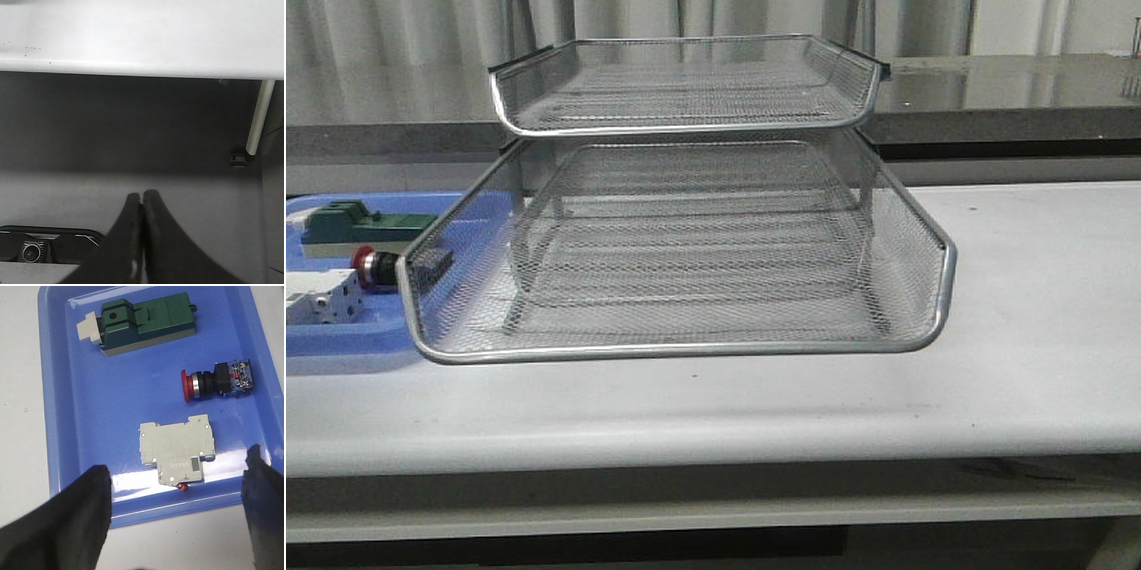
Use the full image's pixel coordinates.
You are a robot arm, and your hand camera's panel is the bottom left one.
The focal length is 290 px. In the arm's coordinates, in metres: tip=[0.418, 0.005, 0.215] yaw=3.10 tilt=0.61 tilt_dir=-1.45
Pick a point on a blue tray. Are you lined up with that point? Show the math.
Blue tray: pixel (269, 417)
Spot straight below the gripper: (190, 493)
Gap right in the image ~ 0.082 m
Gap up in the image ~ 0.080 m
Image right, in the arm's axes = (cos(yaw), sin(yaw)) = (cos(3.10), sin(3.10)) = (-0.999, 0.042)
Image up, in the arm's axes = (-sin(yaw), cos(yaw)) = (-0.042, -0.999)
Move = gap right * image right + gap up * image up = 0.082 * (-0.999, 0.042) + 0.080 * (-0.042, -0.999) = (-0.085, -0.076) m
Target = tip + move = (0.418, 0.005) + (-0.085, -0.076) = (0.333, -0.071) m
Length of the move = sqrt((-0.085)**2 + (-0.076)**2) = 0.114 m
Lined up (within 0.02 m)? 0.114 >= 0.02, so no
